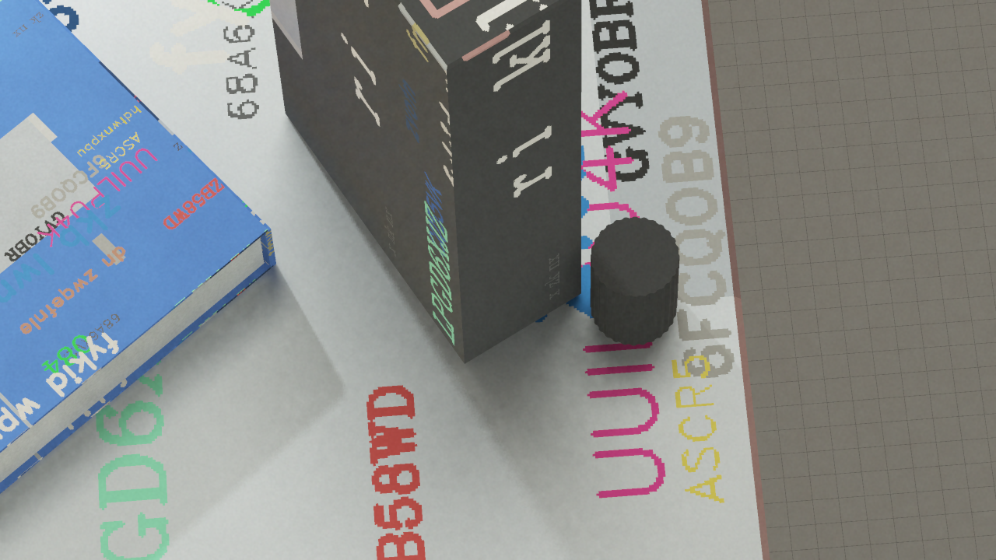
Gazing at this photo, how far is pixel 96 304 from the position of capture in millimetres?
1067

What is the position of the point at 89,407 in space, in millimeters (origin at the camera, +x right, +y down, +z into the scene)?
(-107, 33, 1077)

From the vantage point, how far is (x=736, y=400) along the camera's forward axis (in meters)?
1.077

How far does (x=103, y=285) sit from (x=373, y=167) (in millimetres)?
79

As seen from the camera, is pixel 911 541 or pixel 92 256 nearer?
pixel 92 256

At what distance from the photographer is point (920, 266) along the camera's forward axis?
1.950 meters

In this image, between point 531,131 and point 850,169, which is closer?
point 531,131

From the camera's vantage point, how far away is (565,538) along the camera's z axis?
1061 millimetres

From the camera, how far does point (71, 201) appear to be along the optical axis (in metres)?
1.080

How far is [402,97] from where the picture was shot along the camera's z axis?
3.230ft

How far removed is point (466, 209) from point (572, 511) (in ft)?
0.337

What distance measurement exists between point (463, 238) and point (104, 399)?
121 mm

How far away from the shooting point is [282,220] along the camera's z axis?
43.37 inches

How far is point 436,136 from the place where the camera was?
3.198 ft

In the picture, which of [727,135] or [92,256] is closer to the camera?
[92,256]

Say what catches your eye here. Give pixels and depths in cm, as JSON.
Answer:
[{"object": "cap", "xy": [634, 281], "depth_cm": 105.8}]

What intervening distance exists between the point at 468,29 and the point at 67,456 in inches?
7.91

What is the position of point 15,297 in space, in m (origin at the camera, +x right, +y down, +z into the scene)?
(-0.125, 0.005, 1.068)
